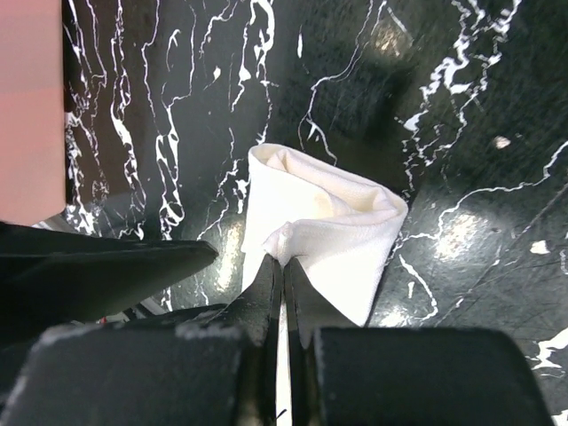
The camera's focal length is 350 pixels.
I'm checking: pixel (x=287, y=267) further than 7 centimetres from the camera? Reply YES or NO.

YES

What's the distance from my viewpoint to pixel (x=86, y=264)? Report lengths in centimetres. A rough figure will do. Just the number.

13

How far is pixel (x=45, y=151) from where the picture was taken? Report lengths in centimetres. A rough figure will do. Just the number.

33

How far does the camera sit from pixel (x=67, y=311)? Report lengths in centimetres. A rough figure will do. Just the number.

15

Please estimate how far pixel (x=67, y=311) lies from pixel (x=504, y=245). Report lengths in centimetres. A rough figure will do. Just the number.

20

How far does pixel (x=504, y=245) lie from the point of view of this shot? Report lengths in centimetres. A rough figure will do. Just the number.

16

